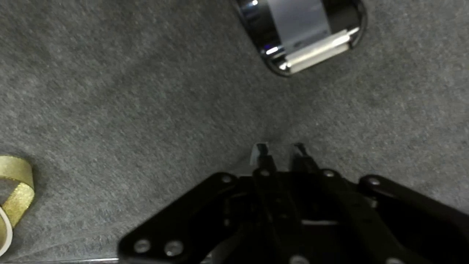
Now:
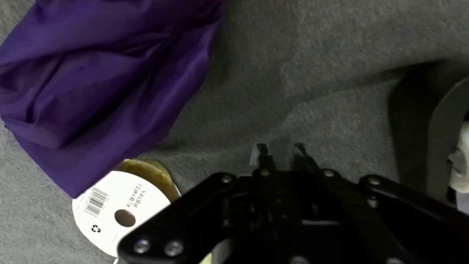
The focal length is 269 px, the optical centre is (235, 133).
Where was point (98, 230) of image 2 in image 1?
out of view
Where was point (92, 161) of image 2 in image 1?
out of view
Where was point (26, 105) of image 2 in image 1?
out of view
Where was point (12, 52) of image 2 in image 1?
out of view
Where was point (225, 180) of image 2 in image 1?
on the gripper
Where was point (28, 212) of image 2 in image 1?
out of view
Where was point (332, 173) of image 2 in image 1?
on the gripper
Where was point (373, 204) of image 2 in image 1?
on the gripper
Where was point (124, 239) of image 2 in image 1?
on the gripper
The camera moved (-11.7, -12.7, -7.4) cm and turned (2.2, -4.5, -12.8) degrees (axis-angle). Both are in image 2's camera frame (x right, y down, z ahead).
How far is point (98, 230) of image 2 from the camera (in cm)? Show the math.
Same point in image 1: out of view, so can't triangulate
Depth ≈ 26.2 cm
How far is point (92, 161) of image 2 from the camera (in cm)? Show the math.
Same point in image 1: out of view, so can't triangulate
Depth ≈ 15.4 cm
